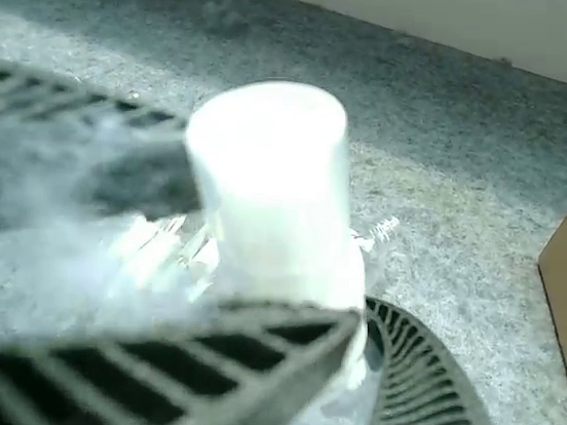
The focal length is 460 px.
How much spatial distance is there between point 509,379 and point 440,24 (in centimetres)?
31.7

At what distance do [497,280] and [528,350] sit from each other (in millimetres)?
40

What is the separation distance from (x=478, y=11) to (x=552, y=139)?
13.2cm

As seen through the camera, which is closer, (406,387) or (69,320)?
(406,387)

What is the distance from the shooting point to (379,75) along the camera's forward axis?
1.233 feet

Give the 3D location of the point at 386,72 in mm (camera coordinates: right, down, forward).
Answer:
(85, -116, 379)

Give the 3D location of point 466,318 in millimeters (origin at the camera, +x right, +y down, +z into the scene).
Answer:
(93, 54, 231)

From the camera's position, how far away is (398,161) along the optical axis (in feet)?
1.011

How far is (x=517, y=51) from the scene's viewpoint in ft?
1.295

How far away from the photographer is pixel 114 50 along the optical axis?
370 millimetres

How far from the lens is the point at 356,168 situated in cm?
30.1

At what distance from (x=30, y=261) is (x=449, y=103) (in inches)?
11.88

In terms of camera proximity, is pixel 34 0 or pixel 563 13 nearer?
pixel 563 13

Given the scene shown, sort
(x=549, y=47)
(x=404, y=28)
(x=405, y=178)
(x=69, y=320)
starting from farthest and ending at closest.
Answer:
(x=404, y=28), (x=549, y=47), (x=405, y=178), (x=69, y=320)

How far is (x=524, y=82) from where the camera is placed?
1.253 feet

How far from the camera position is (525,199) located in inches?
11.49

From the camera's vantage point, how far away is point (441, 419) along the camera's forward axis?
7.8 centimetres

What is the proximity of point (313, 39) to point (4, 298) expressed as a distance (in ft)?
1.003

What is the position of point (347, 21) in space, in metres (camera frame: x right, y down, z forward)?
(0.060, -0.179, 0.431)

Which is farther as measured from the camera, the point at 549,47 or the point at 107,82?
the point at 549,47

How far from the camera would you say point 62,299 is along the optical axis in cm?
22.4

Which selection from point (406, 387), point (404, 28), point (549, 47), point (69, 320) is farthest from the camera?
point (404, 28)

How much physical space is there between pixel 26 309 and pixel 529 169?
0.311 m
